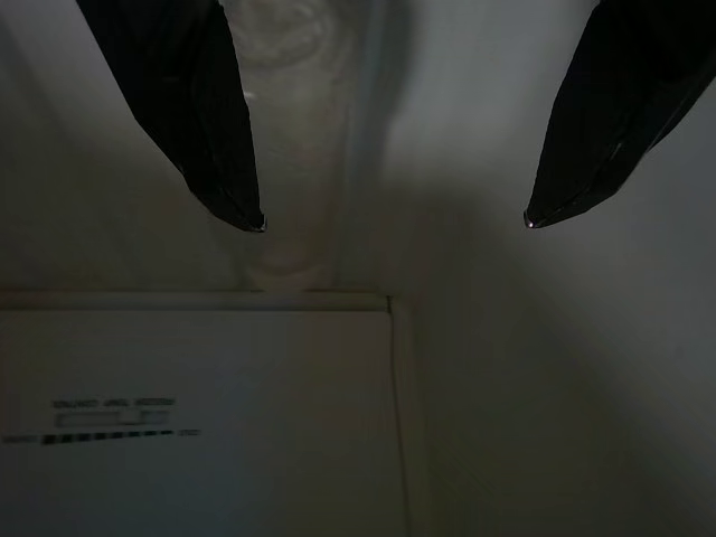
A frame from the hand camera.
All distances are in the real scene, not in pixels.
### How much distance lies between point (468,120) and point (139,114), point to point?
137 millimeters.

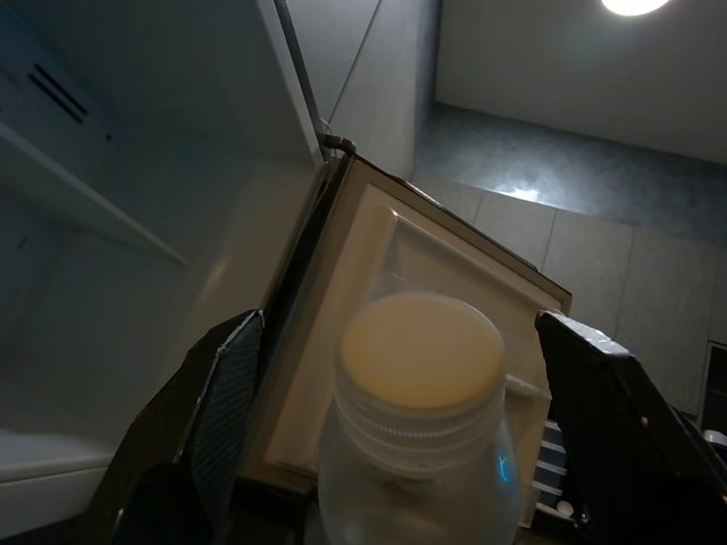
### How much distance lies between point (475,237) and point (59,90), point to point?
573 millimeters.

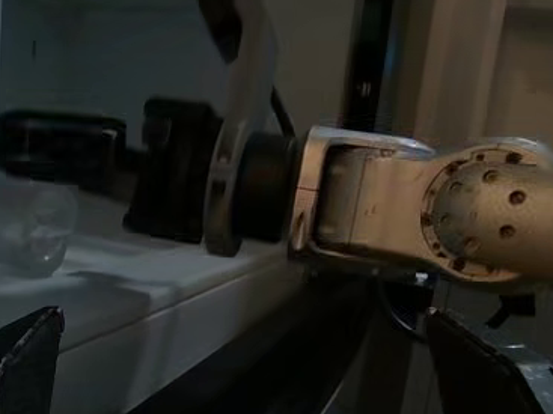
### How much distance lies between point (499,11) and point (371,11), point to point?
97 millimeters.

